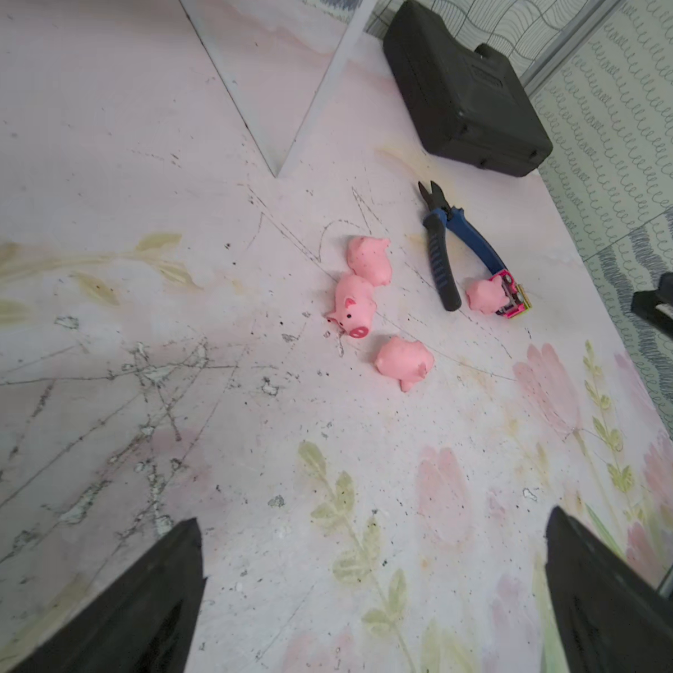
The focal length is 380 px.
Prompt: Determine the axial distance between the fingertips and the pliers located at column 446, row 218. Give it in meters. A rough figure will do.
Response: 0.35 m

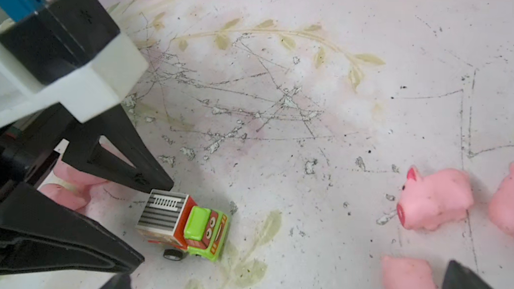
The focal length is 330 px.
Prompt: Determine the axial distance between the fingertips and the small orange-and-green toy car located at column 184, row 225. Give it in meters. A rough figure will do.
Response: 0.10 m

